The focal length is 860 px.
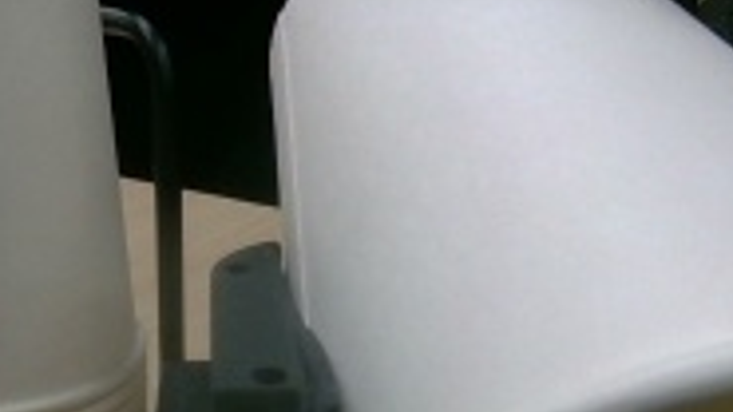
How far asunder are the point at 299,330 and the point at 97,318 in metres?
0.111

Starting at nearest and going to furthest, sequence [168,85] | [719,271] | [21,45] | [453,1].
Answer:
1. [719,271]
2. [453,1]
3. [21,45]
4. [168,85]

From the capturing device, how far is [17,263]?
16.6 centimetres

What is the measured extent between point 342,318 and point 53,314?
4.28 inches

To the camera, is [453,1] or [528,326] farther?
[453,1]

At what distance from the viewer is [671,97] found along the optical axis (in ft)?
0.270

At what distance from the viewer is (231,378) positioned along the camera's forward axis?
7.4 cm

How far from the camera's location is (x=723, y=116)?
0.263ft

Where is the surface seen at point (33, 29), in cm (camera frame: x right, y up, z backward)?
(-6.5, 3.5, -16.3)

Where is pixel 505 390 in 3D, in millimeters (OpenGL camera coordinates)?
(10, -14, -66)

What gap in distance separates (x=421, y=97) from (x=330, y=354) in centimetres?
2.8

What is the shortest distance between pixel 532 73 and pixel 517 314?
27 millimetres

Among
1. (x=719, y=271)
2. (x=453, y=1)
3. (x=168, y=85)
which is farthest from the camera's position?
(x=168, y=85)

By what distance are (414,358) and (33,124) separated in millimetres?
119

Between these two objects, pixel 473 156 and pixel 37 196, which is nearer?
pixel 473 156

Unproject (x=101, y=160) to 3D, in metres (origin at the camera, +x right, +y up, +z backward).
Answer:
(-0.059, 0.010, -0.185)

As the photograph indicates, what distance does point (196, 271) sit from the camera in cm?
43.1

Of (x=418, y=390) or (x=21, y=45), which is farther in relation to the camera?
(x=21, y=45)

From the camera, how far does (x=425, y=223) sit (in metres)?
0.081

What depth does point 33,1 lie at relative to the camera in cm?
16.3

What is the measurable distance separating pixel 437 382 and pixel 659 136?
0.092ft

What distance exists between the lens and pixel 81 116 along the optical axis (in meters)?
0.177

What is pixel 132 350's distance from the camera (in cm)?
19.8
